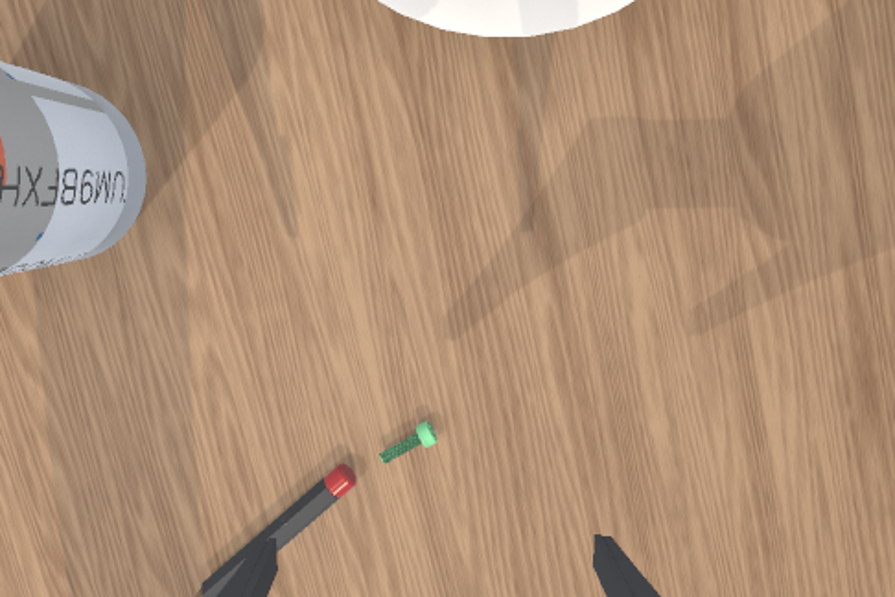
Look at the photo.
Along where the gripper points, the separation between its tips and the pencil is 8cm.
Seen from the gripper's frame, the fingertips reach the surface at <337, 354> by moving 4cm to the left, 3cm up and 9cm forward.
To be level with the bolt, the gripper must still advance 8cm.
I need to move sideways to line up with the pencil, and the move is 6cm to the left.
